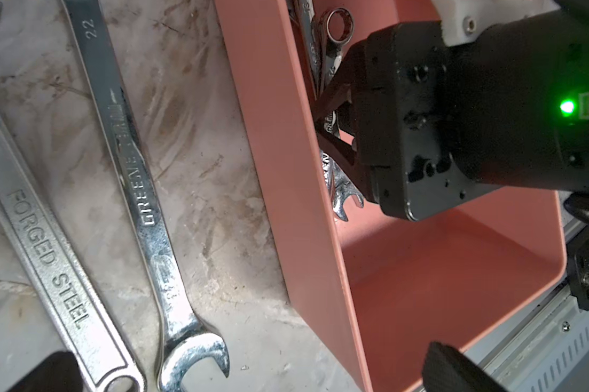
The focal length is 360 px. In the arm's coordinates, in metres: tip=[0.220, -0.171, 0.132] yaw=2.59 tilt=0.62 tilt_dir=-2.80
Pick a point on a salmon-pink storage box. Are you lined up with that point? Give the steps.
Salmon-pink storage box: at (392, 285)
Where the gripper would land if it went straight down: (167, 259)
Gap right in the picture ≈ 0.146 m
Gap up in the picture ≈ -0.026 m
Picture right, in the arm's axes = (cos(yaw), sin(yaw)) = (cos(2.59), sin(2.59)) = (-0.852, 0.524)
Picture up, in the arm's axes = (-sin(yaw), cos(yaw)) = (-0.524, -0.852)
Move = gap right × picture right + gap up × picture up = 0.146 × (-0.852, 0.524) + (-0.026) × (-0.524, -0.852) = (-0.111, 0.099) m
Goal = tip + move = (0.220, -0.171) + (-0.111, 0.099) = (0.109, -0.072) m
Distance to move = √((-0.111)² + 0.099²) = 0.149 m
Lined up (within 0.02 m)? 0.149 ≥ 0.02, so no
